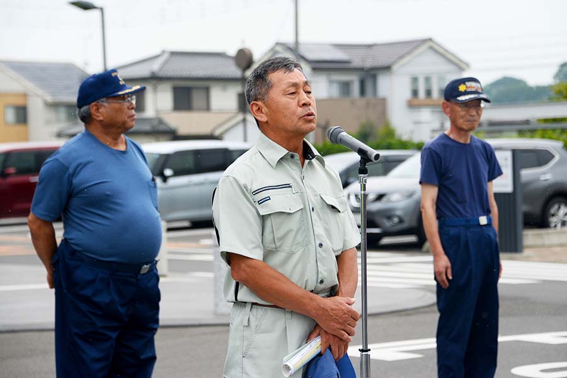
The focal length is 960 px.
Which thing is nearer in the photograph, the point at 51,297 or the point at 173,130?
the point at 51,297

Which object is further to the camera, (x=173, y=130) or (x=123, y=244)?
(x=173, y=130)

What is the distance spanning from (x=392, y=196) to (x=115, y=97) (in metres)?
11.2

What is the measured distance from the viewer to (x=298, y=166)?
3.66 meters

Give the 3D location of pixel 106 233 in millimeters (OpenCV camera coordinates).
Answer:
(-911, 228, 4914)

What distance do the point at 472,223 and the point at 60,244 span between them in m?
2.37

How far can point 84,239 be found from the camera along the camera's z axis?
16.0ft

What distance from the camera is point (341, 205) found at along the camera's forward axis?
3.74 metres

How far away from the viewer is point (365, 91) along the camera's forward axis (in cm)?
6241

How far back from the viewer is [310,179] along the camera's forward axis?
12.1 ft

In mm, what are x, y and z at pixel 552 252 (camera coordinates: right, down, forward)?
(4328, 1017, 15375)

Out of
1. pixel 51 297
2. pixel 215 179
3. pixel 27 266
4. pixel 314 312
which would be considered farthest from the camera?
pixel 215 179

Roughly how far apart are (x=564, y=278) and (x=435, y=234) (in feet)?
22.9

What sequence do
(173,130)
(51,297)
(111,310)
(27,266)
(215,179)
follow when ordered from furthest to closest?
(173,130) → (215,179) → (27,266) → (51,297) → (111,310)

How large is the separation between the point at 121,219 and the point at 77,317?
55 centimetres

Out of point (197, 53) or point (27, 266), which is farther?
point (197, 53)

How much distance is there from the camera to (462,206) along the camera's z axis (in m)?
5.67

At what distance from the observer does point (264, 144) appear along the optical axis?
143 inches

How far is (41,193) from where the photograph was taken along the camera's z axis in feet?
16.1

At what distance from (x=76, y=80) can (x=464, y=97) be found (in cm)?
6365

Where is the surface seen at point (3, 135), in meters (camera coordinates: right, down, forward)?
(-18.19, -3.46, 62.16)

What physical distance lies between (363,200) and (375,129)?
184 ft

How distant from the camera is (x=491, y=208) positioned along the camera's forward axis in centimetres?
586
